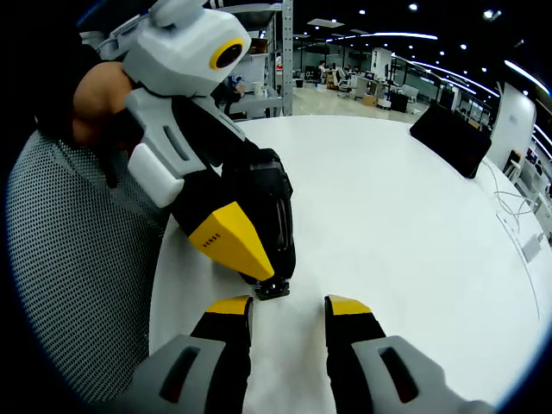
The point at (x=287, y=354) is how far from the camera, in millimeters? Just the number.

101

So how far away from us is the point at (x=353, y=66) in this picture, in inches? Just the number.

164.3

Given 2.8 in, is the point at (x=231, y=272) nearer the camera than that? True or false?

false

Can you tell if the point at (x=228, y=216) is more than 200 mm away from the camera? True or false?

false

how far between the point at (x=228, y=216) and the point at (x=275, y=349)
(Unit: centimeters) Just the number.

9.9

